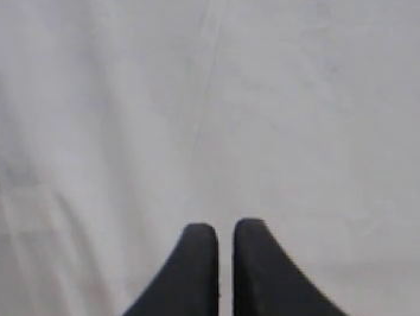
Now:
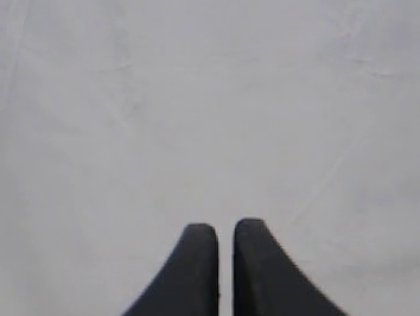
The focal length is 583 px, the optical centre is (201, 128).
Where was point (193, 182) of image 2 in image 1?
[393, 147]
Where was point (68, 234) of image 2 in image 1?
[265, 189]
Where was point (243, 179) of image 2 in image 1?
out of view
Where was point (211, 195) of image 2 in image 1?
[412, 161]
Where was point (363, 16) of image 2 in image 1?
out of view
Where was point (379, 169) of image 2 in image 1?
out of view
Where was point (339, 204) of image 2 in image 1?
out of view
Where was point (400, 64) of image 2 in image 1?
out of view
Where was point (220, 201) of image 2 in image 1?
out of view
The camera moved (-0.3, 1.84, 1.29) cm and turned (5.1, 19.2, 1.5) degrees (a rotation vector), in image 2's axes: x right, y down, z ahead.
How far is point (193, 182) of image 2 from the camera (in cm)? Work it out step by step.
In image 1: (393, 147)
Lens distortion: small
With the camera's turn undone = (393, 147) rotated by (-5.1, -19.2, -1.5) degrees = (193, 195)
Disparity in y = 195 - 182 = 13 px
Pixels from centre = 195 - 128 = 67 px
Depth = (focal length * move down - pixels from centre * move ahead) / disparity = (583 * 1.84 - 67 * 1.29) / 13 = (1072.72 - 86.43) / 13 = 986.29 / 13 = 75.9 cm
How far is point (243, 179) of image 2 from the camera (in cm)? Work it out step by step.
In image 1: out of view, so can't triangulate
Depth ≈ 76.7 cm
